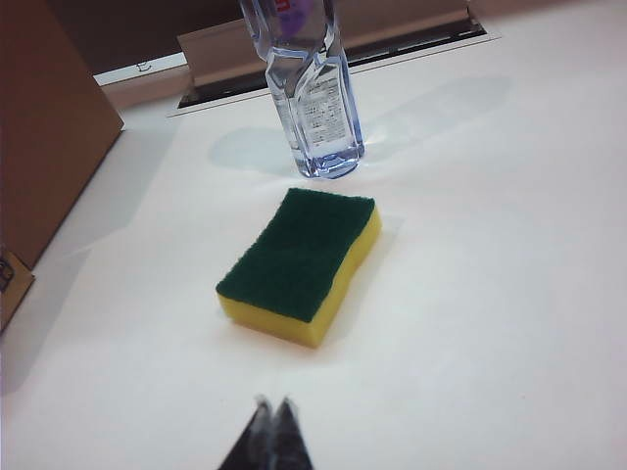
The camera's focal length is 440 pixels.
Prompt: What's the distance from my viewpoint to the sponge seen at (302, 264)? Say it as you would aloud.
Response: Twenty-eight centimetres.

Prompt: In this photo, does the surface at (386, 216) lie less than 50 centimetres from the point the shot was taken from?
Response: Yes.

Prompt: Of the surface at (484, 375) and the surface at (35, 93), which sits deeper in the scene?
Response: The surface at (35, 93).

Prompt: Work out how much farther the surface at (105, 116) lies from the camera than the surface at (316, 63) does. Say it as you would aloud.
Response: Twenty centimetres.

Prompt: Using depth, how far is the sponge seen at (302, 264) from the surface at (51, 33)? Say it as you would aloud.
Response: Thirty-eight centimetres.

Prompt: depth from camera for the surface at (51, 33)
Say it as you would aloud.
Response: Forty-five centimetres.

